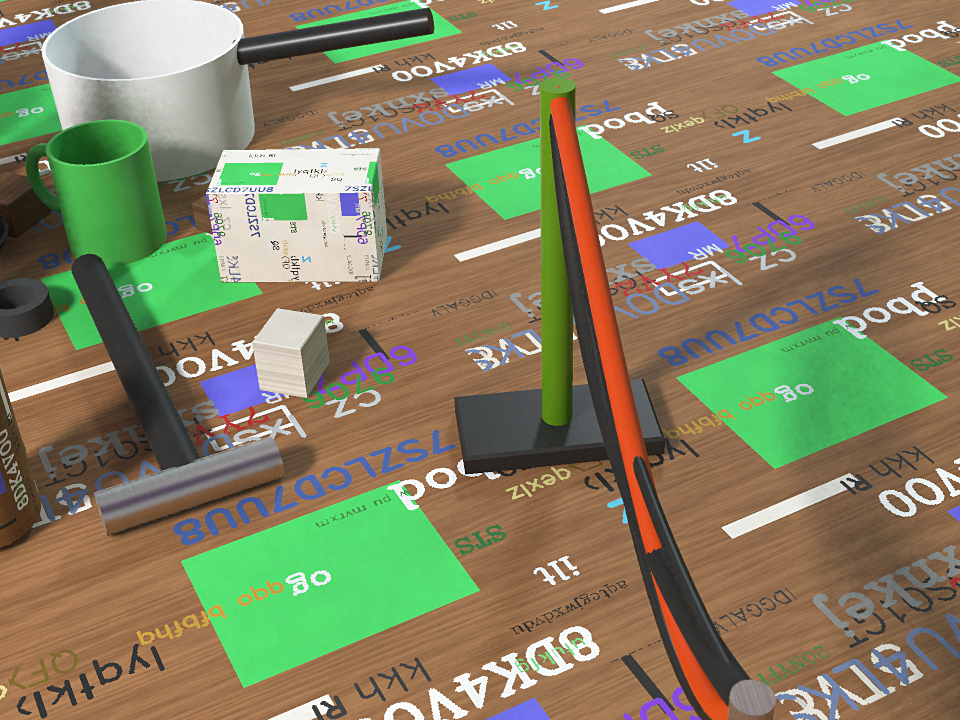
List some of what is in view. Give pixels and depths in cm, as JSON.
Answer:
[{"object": "block", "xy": [20, 204], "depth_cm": 108.0}]

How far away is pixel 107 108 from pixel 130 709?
576 mm

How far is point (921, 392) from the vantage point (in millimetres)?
892

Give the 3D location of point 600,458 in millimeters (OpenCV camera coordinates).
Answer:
(75, 61, 844)

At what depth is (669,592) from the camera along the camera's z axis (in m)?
0.531

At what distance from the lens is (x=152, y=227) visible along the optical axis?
1.052 m

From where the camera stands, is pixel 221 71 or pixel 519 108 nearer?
pixel 221 71

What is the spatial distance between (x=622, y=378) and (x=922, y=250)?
497 mm

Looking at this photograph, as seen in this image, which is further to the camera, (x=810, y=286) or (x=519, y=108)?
(x=519, y=108)

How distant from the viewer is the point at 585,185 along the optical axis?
0.686 m

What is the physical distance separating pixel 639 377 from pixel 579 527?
151 mm

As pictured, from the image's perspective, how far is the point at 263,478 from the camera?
0.828 meters

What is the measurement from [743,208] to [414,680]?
0.532m

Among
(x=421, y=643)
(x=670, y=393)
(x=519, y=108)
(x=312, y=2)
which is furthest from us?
(x=312, y=2)

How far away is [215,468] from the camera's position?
81.6cm

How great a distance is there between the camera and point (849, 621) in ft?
2.414

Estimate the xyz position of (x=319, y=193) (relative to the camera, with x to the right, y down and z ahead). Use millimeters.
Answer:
(-115, -119, 974)

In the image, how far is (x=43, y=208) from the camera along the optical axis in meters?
1.106
